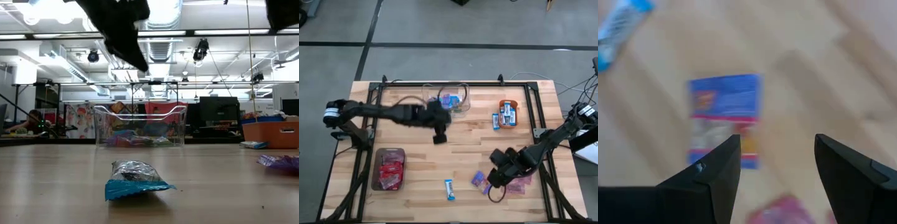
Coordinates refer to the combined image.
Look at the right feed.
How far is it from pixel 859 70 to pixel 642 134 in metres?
0.23

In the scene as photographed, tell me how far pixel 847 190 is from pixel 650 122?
21.6cm

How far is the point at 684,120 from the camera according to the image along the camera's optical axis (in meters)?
0.22

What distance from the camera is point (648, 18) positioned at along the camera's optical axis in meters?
0.23

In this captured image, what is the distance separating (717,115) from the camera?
0.20 meters

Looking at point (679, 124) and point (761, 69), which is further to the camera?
point (679, 124)

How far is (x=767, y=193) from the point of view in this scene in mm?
202

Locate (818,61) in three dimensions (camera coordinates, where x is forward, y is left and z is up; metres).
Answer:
(0.183, -0.066, 0.047)

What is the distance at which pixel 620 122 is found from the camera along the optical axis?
24.2 cm

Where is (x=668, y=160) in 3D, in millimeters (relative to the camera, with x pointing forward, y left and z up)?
(228, 86, -53)

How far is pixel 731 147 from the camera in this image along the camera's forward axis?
8.5 cm

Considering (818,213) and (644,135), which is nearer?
(818,213)

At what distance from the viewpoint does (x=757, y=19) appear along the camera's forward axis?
0.644ft

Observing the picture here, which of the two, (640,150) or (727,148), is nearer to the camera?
(727,148)

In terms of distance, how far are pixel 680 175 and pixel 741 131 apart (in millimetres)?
136

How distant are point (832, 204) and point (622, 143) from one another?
0.24 metres

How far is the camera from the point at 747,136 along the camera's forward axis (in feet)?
0.66
